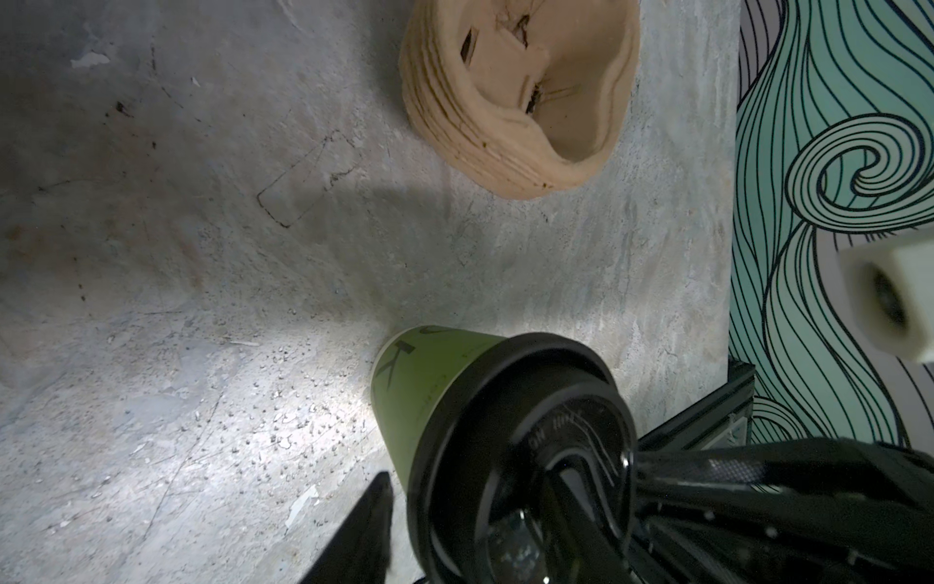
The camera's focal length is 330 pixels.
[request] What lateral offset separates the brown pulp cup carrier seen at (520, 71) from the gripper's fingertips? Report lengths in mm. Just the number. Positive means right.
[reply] 34
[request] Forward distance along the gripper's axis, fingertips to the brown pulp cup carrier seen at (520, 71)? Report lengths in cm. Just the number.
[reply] 15.4
